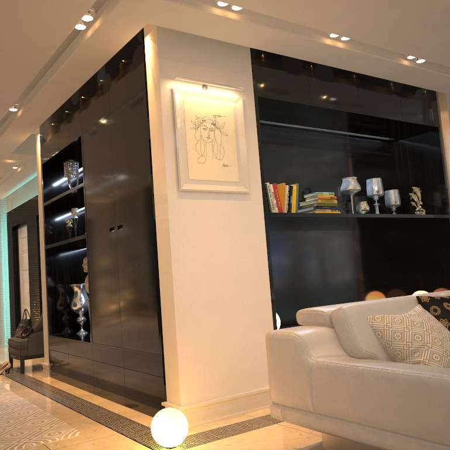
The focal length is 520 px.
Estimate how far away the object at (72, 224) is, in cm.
545.8
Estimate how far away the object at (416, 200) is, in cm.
520.2
